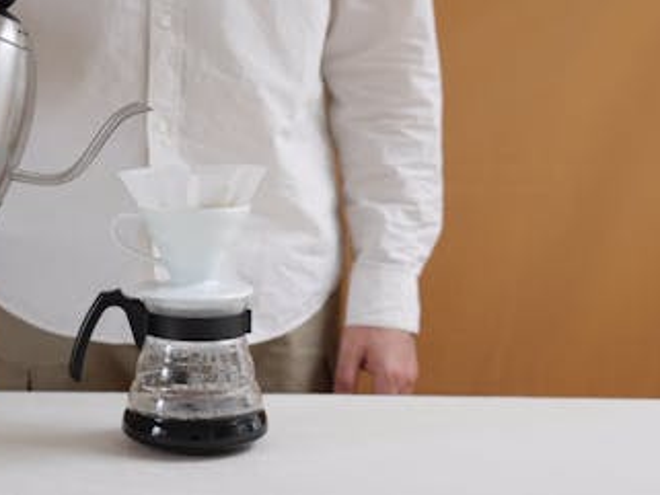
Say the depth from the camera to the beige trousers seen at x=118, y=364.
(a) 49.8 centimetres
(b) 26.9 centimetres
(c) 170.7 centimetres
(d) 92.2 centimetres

(c) 170.7 centimetres

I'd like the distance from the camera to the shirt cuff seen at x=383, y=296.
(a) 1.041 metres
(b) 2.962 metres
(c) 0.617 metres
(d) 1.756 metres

(d) 1.756 metres

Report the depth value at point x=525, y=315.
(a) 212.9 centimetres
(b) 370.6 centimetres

(a) 212.9 centimetres

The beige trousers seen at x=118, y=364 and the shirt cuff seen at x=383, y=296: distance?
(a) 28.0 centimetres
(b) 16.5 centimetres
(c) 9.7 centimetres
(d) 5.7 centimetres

(a) 28.0 centimetres

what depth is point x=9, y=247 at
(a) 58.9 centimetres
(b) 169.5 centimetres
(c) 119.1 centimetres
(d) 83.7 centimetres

(b) 169.5 centimetres

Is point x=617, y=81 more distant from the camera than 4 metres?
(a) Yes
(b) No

(b) No

